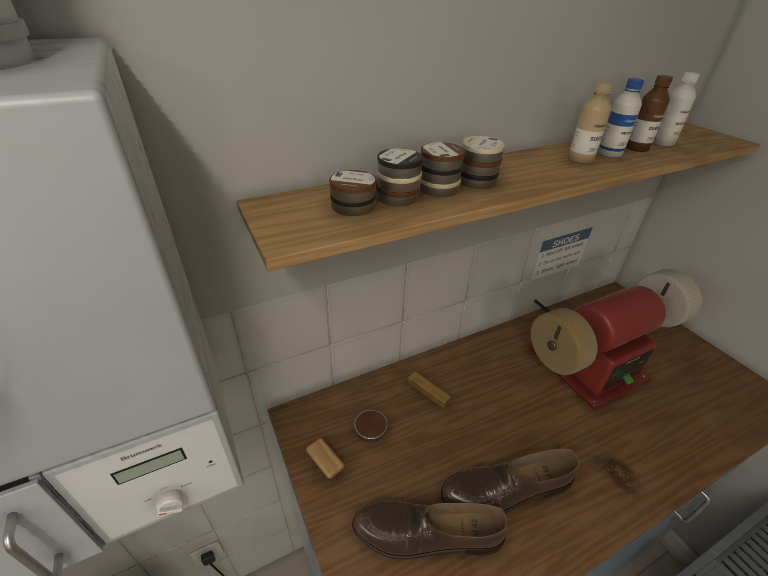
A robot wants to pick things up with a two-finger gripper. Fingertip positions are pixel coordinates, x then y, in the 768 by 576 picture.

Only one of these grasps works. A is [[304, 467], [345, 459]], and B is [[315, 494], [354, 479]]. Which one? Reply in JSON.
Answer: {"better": "A", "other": "slips"}

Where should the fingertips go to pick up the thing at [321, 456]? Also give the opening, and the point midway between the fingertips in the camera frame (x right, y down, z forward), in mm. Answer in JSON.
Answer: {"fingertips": [[305, 468], [344, 457]], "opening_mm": 88, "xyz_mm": [-130, 386, 919]}

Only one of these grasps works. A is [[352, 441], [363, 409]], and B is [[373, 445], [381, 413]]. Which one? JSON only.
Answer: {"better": "B", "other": "slips"}

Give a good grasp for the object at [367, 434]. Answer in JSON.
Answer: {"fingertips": [[352, 432], [389, 424]]}

